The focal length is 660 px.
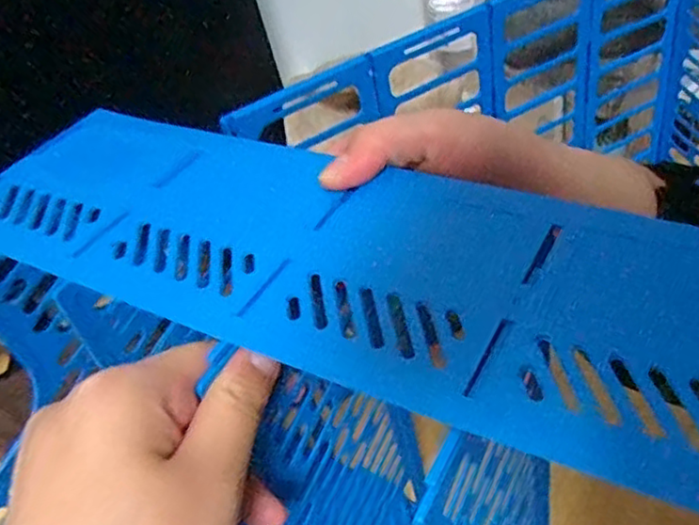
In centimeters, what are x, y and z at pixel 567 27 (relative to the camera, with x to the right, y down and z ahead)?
(13.4, -14.5, 39.1)

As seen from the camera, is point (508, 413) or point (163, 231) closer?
point (508, 413)

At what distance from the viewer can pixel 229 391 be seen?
204 millimetres

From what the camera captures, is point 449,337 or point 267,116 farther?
point 267,116

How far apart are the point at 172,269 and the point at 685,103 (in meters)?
0.388

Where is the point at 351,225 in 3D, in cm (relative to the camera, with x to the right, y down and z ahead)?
(0.1, -1.3, 23.7)

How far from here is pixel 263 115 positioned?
1.070ft

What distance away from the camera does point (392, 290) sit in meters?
0.209

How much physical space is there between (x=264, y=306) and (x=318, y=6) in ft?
2.300

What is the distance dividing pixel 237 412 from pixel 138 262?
7.6 centimetres

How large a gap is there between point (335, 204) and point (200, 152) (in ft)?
0.260

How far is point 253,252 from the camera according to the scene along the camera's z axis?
9.34 inches

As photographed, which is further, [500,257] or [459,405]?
[500,257]

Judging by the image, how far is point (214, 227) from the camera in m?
0.252

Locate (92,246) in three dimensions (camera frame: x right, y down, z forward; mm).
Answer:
(-95, -6, 257)

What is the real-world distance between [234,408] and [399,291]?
61 millimetres

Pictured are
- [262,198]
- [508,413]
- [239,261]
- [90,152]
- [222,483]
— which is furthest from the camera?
[90,152]

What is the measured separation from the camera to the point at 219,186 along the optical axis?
0.894 ft

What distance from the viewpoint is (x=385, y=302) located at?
20.6cm

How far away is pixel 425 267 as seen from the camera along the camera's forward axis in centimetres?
21.3

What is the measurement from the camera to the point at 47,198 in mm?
288

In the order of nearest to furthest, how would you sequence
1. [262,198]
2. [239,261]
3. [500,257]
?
[500,257] < [239,261] < [262,198]

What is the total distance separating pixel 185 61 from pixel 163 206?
0.937 ft
